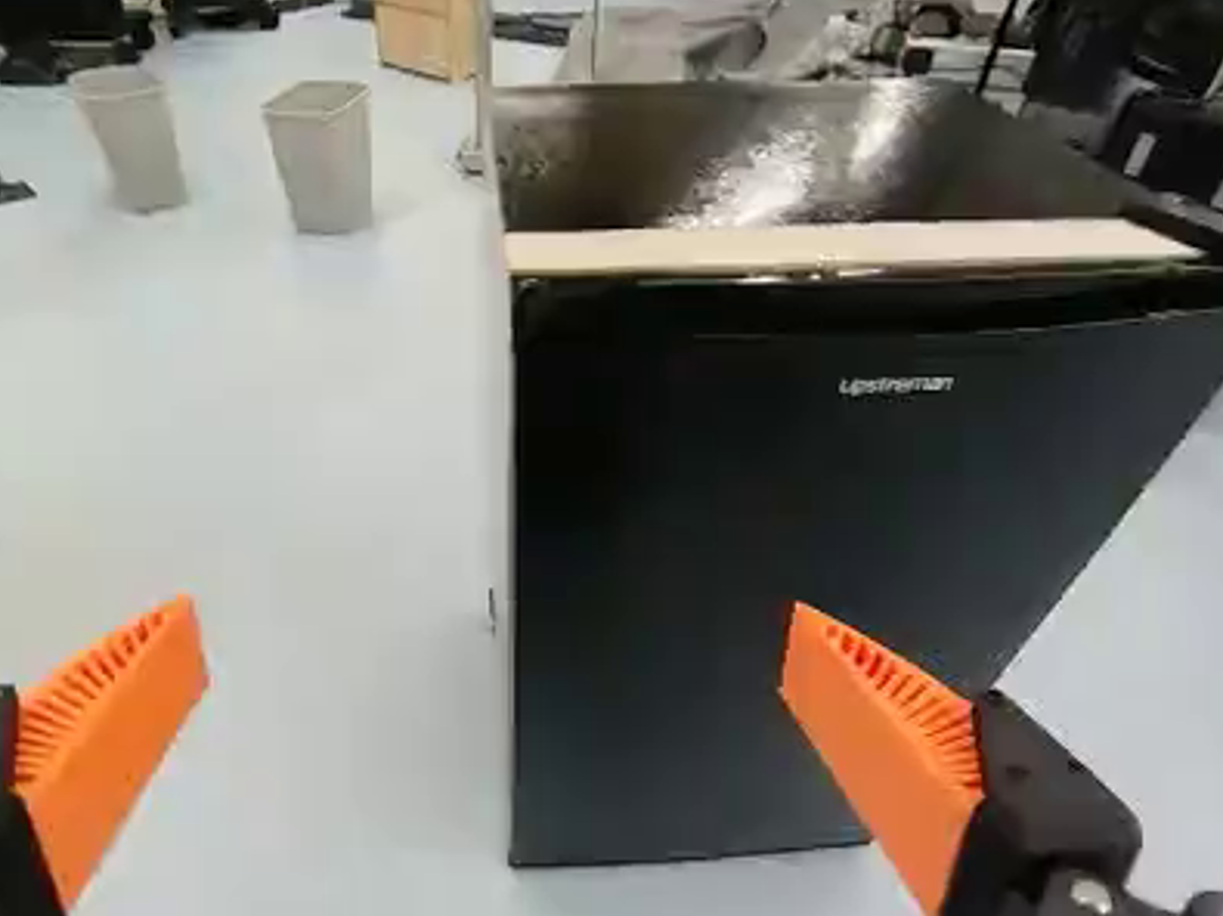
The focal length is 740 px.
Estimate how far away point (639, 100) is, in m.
0.669
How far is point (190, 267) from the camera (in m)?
2.086
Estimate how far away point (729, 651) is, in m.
0.620
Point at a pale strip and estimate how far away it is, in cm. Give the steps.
Location: (846, 249)
Edges: (506, 259), (1181, 241)
Span in pixels = sqrt((1181 - 506)^2 + (259 - 241)^2) = 675 px
Real span ≈ 42.5 cm
Depth = focal length * real span / span in pixels = 740 * 42.5 / 675 = 46.6 cm
